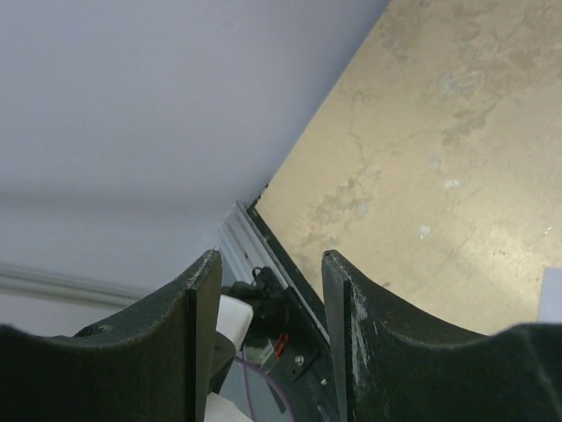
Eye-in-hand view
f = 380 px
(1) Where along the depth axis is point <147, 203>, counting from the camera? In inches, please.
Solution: 29.2 in.
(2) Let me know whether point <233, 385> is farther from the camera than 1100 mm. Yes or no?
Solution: No.
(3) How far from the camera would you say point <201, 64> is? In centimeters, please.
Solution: 64.2 cm.
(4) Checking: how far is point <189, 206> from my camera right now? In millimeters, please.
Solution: 785 mm.
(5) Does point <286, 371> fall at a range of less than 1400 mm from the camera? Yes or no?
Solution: Yes.
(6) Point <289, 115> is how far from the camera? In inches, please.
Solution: 30.1 in.
